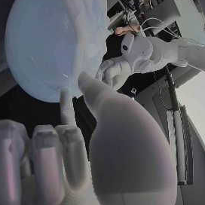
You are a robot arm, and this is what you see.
> What's the camera depth reading for point (154, 92), in m?
2.56
> How far from point (150, 108) is point (178, 116), in m?
1.88
> Find the distance between point (36, 121) and the camera. (in m)
0.60
> Please determine how far apart point (36, 121) and point (154, 92) are. (in m)
2.71
